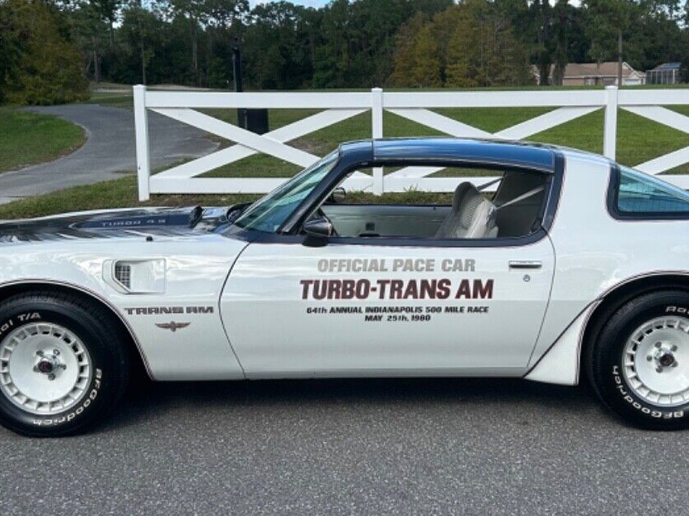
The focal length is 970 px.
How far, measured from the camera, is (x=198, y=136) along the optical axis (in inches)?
1003

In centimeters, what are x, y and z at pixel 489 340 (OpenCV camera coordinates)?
(69, 39, 453)

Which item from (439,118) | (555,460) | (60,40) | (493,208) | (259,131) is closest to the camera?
(555,460)

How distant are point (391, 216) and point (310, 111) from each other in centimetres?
2963

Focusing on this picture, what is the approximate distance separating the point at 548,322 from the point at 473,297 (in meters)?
0.38

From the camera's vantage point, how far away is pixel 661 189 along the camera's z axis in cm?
486

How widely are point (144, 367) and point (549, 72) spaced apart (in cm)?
7520

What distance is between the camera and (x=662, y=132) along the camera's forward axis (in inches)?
785

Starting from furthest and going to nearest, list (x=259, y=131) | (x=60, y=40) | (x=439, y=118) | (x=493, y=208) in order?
(x=60, y=40)
(x=259, y=131)
(x=439, y=118)
(x=493, y=208)

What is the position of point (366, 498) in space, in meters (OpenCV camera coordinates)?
(0.09, 0.97, 3.89)

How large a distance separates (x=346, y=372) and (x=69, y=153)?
732 inches

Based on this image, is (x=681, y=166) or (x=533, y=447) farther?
(x=681, y=166)

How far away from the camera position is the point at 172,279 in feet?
14.8

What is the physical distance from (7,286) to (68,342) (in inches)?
14.8

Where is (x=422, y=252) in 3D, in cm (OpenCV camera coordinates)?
(37, -3, 451)

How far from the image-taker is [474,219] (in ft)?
16.1

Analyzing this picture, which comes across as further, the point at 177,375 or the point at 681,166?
the point at 681,166

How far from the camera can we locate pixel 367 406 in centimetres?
503

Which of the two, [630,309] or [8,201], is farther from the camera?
[8,201]

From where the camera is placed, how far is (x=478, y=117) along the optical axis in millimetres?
27057

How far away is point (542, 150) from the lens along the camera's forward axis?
493 cm

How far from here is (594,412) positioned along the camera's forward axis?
4.87 m

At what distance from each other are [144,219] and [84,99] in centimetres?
5983
